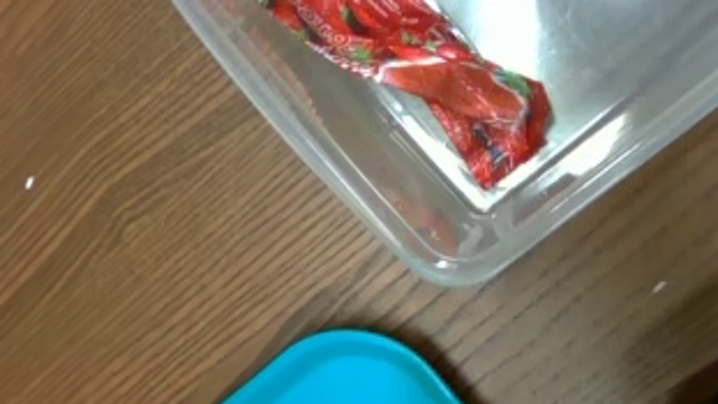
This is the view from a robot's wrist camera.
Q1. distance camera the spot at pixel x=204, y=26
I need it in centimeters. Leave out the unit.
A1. 23.0

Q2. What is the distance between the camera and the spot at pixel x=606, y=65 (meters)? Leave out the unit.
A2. 0.300

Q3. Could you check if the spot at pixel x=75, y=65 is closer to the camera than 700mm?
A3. Yes

